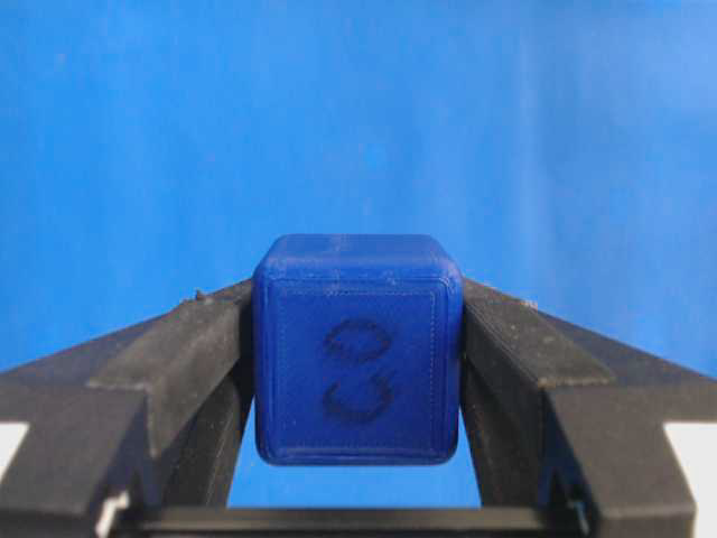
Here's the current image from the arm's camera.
| distant one of the spot at pixel (485, 474), the spot at pixel (618, 497) | The spot at pixel (485, 474) |
| nearer of the blue block near (359, 349) and the spot at pixel (503, 250) | The blue block near (359, 349) |
| est. distance the spot at pixel (89, 109) to the blue block near (359, 349) | 296 millimeters |
